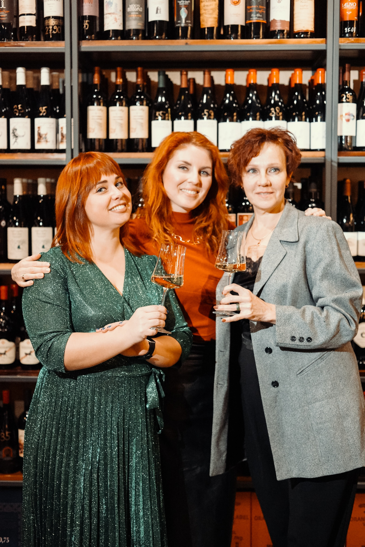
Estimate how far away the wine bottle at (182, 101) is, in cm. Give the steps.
Edges: (183, 69), (183, 131)
True span ≈ 22.4 cm
Span in the image = 131 − 69 = 62 px
Focal length ≈ 760 px
Depth = focal length × true span ÷ span in the image = 760 × 22.4 ÷ 62 = 274.6 cm
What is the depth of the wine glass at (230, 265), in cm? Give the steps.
Edges: (231, 230), (228, 316)
True span ≈ 22.9 cm
Span in the image = √((231 − 228)² + (316 − 230)²) = 86 px
Depth = focal length × true span ÷ span in the image = 760 × 22.9 ÷ 86 = 202.4 cm
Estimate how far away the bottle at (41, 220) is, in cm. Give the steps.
Edges: (41, 177), (41, 252)
True span ≈ 27.0 cm
Span in the image = 252 − 177 = 75 px
Depth = focal length × true span ÷ span in the image = 760 × 27.0 ÷ 75 = 273.6 cm
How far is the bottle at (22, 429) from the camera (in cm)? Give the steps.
Edges: (29, 389), (19, 469)
True span ≈ 29.7 cm
Span in the image = √((29 − 19)² + (469 − 389)²) = 81 px
Depth = focal length × true span ÷ span in the image = 760 × 29.7 ÷ 81 = 278.7 cm
